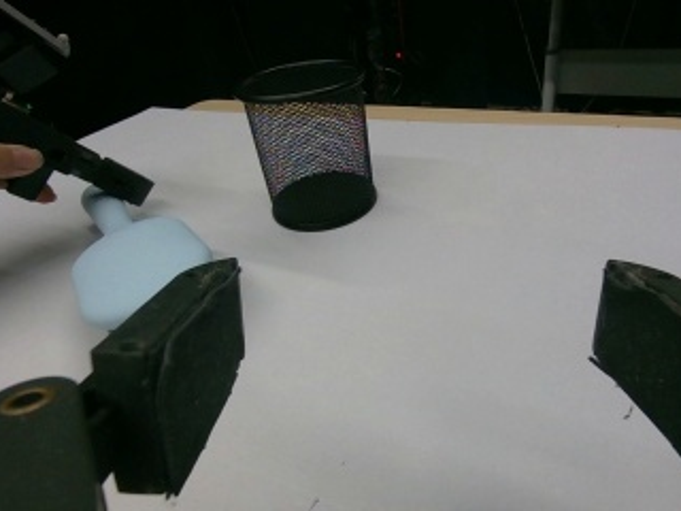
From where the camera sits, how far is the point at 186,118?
24.02 inches

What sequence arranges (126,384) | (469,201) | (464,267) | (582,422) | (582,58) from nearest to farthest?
(126,384) < (582,422) < (464,267) < (469,201) < (582,58)

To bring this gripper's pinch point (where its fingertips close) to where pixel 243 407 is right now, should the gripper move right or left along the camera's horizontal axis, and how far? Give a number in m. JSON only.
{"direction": "left", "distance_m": 0.063}

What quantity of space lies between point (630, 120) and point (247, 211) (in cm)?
39.2

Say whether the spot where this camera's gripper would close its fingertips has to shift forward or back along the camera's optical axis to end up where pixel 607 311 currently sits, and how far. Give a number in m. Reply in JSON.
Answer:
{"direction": "back", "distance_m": 0.023}

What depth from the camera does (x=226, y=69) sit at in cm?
160.6

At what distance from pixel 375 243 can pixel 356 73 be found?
0.116 metres

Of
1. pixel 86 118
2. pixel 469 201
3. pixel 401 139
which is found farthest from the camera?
pixel 86 118

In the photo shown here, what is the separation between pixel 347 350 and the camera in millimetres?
238

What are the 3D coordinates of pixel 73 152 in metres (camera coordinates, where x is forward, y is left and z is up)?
(0.336, 0.185, 0.072)

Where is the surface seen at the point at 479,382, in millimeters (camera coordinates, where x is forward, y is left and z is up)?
(208, -64, -58)

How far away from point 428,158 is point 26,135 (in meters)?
0.295

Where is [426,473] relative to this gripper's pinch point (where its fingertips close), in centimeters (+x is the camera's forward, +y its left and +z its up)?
(6.8, -1.6, -7.9)

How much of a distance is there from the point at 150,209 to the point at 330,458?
0.298 meters

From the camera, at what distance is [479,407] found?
19.7cm

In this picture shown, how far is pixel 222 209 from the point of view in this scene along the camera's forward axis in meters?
0.390

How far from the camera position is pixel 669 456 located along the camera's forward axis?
0.164m

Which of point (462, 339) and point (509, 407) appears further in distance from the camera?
point (462, 339)

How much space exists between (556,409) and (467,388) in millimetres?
38

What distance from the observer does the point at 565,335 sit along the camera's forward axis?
0.219 m

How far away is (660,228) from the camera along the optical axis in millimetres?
270

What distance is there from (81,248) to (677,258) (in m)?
0.411

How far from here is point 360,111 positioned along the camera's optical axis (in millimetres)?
311

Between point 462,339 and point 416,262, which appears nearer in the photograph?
point 462,339

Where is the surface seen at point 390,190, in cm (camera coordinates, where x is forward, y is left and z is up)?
(36.8, -4.1, 5.2)

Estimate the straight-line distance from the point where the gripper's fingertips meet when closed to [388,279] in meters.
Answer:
0.168

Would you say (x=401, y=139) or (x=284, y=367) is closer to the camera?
(x=284, y=367)
